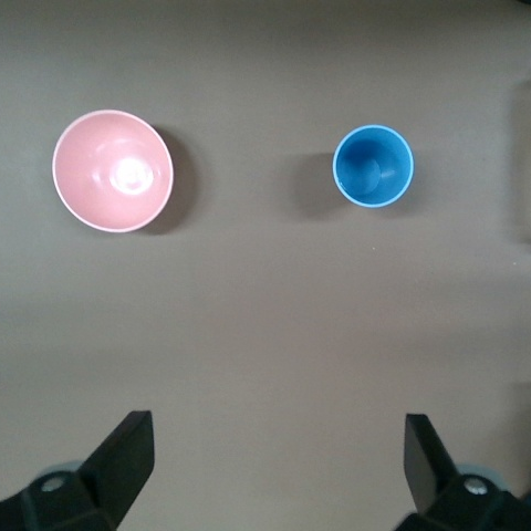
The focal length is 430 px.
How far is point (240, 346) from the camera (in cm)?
56.9
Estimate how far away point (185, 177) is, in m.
0.54
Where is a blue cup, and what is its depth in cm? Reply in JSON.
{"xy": [373, 160], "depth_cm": 53.3}
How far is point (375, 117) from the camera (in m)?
0.53
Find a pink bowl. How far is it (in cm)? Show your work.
Location: (113, 168)
Opposite edges: (112, 110), (112, 231)
Span in the image = 231 - 110 = 121 px
True span: about 13.6 cm
Depth = focal length * true span / span in the image = 430 * 13.6 / 121 = 48.3 cm
